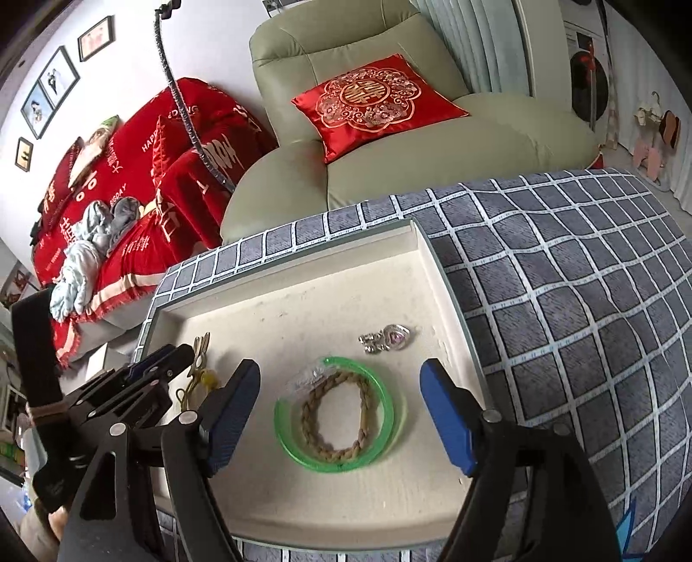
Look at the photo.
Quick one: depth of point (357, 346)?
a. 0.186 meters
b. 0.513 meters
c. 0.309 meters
a. 0.186 meters
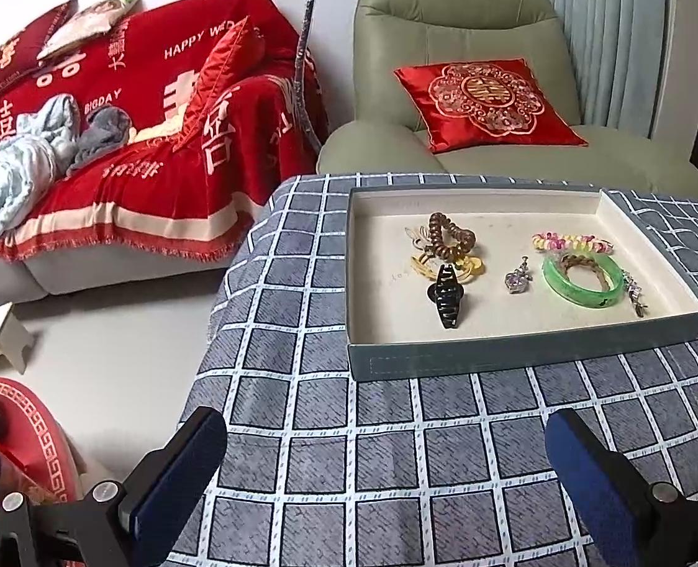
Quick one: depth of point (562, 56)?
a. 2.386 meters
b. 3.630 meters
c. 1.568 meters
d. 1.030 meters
d. 1.030 meters
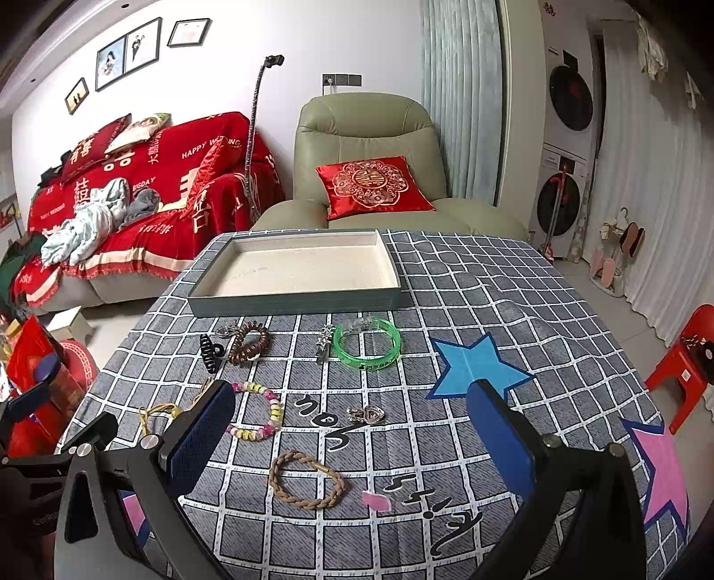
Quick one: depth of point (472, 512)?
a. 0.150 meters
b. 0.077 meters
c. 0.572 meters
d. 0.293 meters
a. 0.150 meters
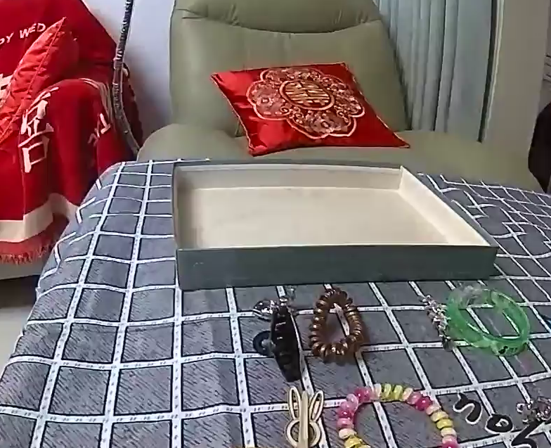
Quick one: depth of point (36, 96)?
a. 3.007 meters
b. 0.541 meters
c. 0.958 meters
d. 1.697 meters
c. 0.958 meters
